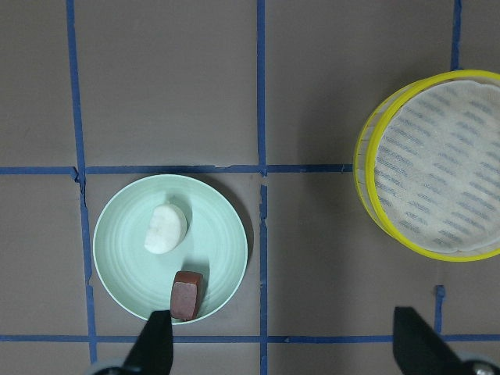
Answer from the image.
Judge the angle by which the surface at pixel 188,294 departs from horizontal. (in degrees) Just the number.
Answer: 3
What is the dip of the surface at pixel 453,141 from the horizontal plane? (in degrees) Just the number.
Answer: 3
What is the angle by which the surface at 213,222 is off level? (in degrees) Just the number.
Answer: 5
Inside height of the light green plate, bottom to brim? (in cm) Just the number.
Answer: 2.3
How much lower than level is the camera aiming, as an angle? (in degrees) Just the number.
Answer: 83
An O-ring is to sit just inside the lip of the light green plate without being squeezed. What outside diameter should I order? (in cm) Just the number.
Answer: 18.9
